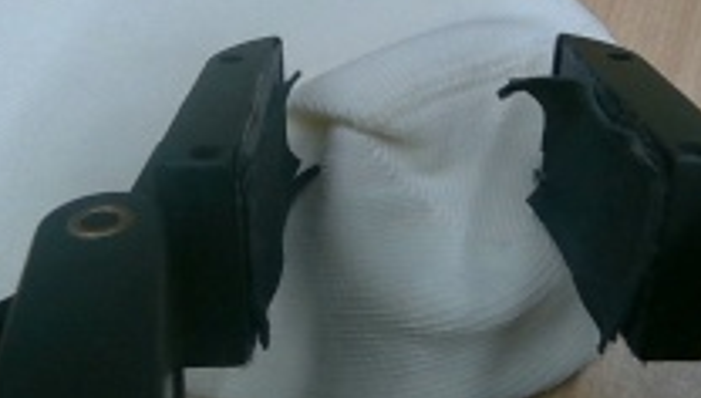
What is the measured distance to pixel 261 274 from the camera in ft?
0.267

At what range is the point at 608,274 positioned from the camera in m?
0.082

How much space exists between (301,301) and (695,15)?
8.0 cm

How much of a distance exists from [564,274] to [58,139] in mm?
77

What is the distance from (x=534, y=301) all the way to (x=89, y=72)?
7.8 centimetres

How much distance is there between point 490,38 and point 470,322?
4.1 centimetres

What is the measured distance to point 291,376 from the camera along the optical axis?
3.99 inches

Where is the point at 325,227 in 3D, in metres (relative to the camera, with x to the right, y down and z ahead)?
(-0.003, 0.004, 0.099)

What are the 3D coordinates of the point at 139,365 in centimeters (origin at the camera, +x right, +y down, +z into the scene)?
(-1.6, 1.2, 5.6)

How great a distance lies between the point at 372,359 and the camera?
9.8 cm

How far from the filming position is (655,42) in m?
0.116

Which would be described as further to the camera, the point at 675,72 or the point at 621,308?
the point at 675,72

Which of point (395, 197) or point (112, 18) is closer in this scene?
point (395, 197)

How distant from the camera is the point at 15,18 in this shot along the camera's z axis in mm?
123

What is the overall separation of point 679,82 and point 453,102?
41mm

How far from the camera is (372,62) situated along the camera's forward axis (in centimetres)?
10.4

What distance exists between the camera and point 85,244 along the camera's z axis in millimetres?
69

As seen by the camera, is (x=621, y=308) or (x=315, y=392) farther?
(x=315, y=392)

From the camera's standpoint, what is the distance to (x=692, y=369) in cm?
9.9

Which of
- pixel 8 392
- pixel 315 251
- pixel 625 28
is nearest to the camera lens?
pixel 8 392

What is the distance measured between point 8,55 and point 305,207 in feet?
0.197

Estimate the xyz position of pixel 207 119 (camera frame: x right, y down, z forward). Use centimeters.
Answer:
(-1.6, -0.9, 8.1)

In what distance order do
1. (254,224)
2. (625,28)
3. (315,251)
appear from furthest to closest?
(625,28), (315,251), (254,224)
